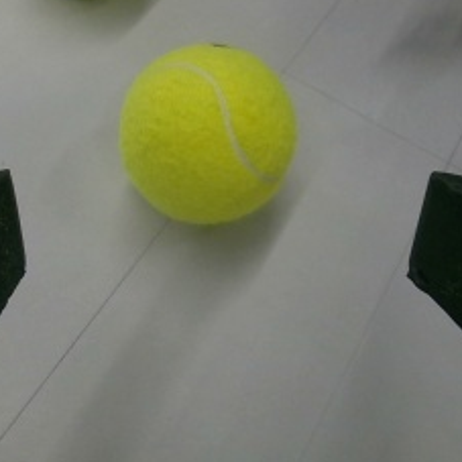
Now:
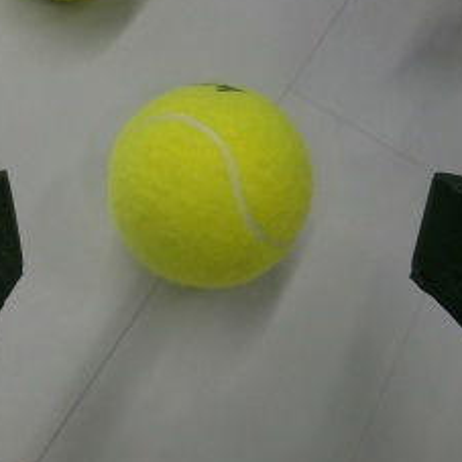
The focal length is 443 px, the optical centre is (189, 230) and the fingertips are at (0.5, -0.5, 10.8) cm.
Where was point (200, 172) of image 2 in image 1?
[196, 105]
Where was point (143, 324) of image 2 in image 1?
[143, 271]
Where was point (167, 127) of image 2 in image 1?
[169, 71]
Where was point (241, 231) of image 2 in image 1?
[230, 156]
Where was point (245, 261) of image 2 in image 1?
[234, 188]
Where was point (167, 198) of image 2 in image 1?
[168, 128]
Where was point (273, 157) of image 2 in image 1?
[258, 96]
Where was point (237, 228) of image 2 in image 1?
[227, 154]
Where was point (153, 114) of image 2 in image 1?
[158, 65]
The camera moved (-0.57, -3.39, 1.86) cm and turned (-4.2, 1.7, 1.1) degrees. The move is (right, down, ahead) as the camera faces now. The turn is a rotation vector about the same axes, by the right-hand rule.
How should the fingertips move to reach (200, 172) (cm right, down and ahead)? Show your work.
Same point in image 1: (196, 105)
Lens distortion: small
With the camera's turn undone = (196, 105) rotated by (4.2, -1.7, -1.1) degrees = (180, 69)
Disparity in y = 69 - 172 = -103 px
Pixels from centre = 69 - 230 = -161 px
Depth = (focal length × move down - pixels from centre × move ahead) / disparity = (443 × (-3.39) - (-161) × 1.86) / (-103) = (-1501.77 - (-299.46)) / (-103) = -1202.31 / (-103) = 11.7 cm
Right of the camera = (x - centre x) × depth / focal length = (200 - 189) × 11.7 / 443 = 0.3 cm
Down from the camera = (y - centre y) × depth / focal length = (172 - 230) × 11.7 / 443 = -1.5 cm
Offset = (right, down, depth) - fingertips = (0.3, -1.5, 11.7) - (0.5, -0.5, 10.8) = (-0.2, -1.0, 0.9) cm
Between the fingers? maybe
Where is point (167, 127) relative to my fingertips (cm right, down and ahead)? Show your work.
Same point in image 1: (169, 71)
Lens distortion: small
With the camera's turn undone = (169, 71) rotated by (4.2, -1.7, -1.1) degrees = (152, 33)
Disparity in y = 33 - 127 = -94 px
Pixels from centre = 33 - 230 = -197 px
Depth = (focal length × move down - pixels from centre × move ahead) / disparity = (443 × (-3.39) - (-197) × 1.86) / (-94) = (-1501.77 - (-366.42)) / (-94) = -1135.35 / (-94) = 12.1 cm
Right of the camera = (x - centre x) × depth / focal length = (167 - 189) × 12.1 / 443 = -0.6 cm
Down from the camera = (y - centre y) × depth / focal length = (127 - 230) × 12.1 / 443 = -2.8 cm
Offset = (right, down, depth) - fingertips = (-0.6, -2.8, 12.1) - (0.5, -0.5, 10.8) = (-1.1, -2.3, 1.3) cm
Between the fingers? no
